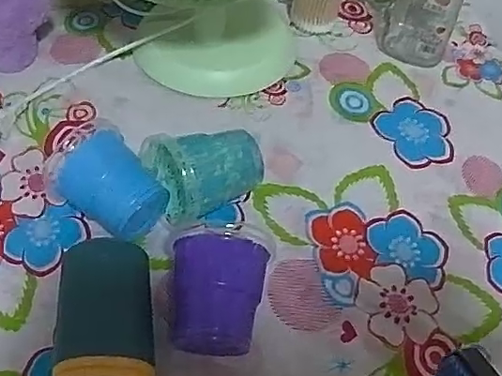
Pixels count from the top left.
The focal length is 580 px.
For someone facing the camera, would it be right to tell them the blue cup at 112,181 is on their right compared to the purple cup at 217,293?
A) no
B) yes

B

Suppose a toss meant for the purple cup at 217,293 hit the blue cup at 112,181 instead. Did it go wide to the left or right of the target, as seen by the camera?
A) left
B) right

A

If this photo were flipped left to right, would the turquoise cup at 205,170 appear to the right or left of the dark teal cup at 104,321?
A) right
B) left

B

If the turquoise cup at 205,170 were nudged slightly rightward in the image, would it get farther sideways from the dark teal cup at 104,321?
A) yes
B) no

A

